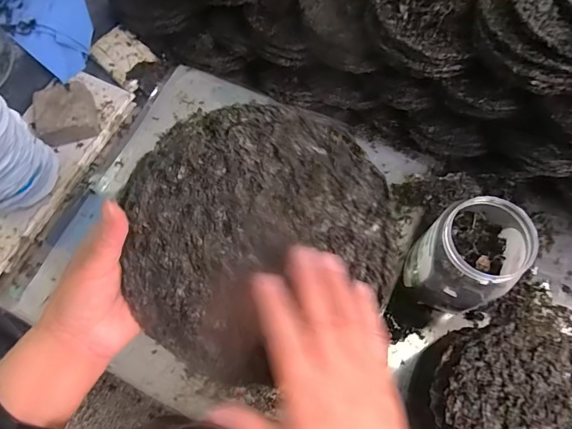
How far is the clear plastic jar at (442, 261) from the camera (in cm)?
59.0
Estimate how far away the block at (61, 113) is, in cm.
76.5
